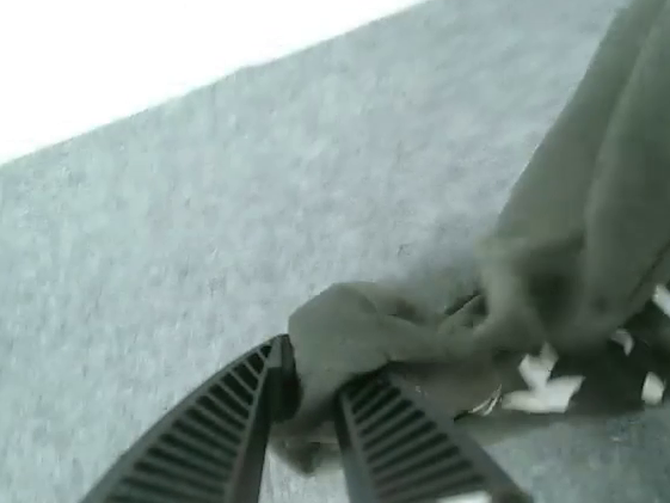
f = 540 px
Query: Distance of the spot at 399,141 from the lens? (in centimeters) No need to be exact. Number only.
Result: 42
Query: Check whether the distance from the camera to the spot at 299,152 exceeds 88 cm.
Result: No.
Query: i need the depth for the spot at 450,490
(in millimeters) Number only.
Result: 82
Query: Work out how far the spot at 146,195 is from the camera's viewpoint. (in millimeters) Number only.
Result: 488
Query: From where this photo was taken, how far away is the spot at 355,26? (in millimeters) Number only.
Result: 491
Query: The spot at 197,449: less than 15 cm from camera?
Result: Yes.
